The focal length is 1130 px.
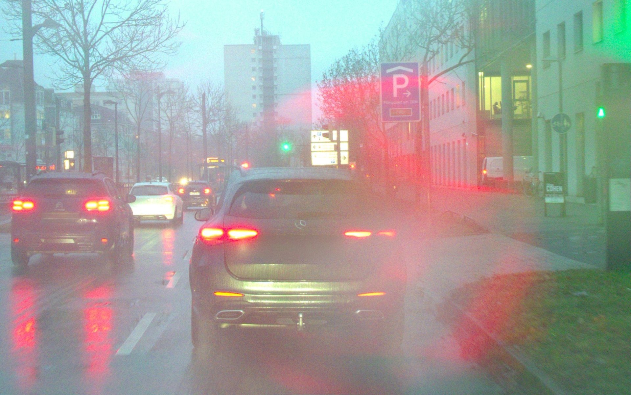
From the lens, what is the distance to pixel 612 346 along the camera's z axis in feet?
27.9

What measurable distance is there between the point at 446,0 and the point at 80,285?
17.5m

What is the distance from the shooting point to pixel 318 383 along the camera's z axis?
28.5 ft

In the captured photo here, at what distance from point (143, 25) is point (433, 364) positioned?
38.3 meters

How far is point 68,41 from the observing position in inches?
1675

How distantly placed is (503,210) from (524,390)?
1.51 metres

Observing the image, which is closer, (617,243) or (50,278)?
(617,243)

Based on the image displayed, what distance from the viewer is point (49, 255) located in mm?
18821

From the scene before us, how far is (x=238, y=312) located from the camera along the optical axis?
8757mm

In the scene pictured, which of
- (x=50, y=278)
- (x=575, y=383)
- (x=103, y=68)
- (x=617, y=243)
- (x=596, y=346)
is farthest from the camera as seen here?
(x=103, y=68)

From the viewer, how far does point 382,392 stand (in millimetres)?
8697

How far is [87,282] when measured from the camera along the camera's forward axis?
18.6m

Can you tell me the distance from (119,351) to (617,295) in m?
5.68

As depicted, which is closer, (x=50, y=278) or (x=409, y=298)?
(x=409, y=298)

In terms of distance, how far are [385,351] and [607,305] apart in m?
3.13

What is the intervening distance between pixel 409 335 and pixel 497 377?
737mm

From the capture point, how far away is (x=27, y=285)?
1870 cm

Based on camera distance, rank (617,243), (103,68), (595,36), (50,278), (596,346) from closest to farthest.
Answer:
(596,346) < (617,243) < (50,278) < (595,36) < (103,68)

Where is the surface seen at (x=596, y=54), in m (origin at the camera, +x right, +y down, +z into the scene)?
(9.61, -4.67, 38.23)

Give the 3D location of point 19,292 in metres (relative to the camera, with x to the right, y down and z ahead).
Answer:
(-4.91, 1.65, 18.82)

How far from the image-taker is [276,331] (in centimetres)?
875

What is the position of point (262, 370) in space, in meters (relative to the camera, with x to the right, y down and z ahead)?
(-0.39, 1.35, 8.69)

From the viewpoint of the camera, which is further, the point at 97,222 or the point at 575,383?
the point at 97,222
